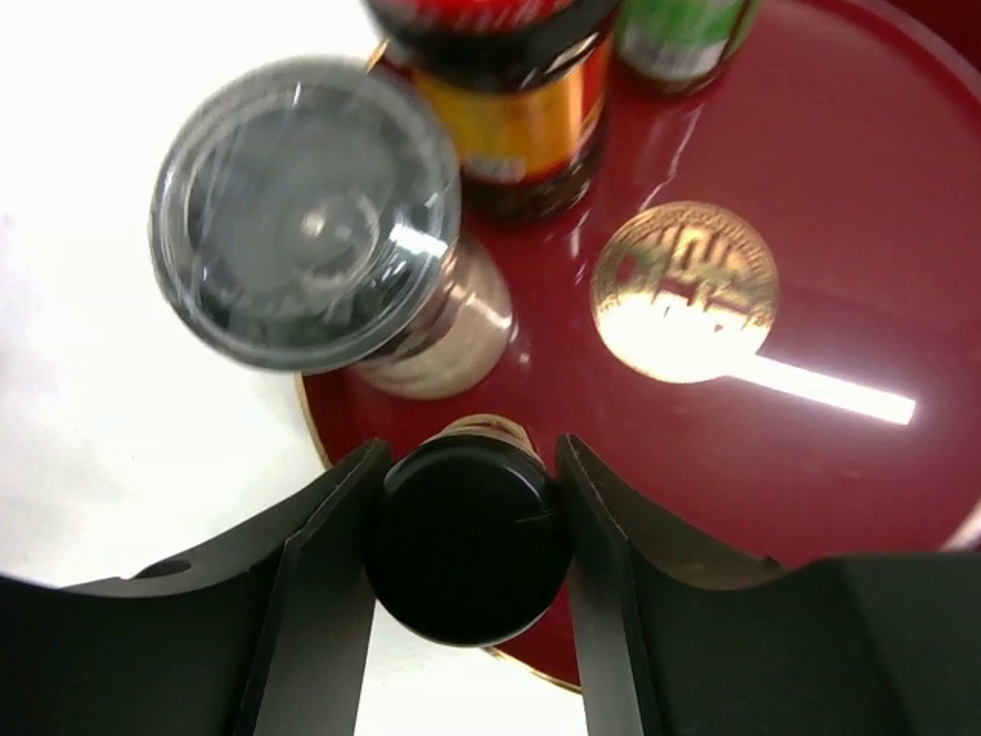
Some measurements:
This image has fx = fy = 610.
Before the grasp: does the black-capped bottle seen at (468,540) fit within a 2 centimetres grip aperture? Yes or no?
no
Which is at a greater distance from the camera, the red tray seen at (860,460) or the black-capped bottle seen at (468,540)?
the red tray
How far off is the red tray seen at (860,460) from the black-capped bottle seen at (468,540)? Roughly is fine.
18 centimetres
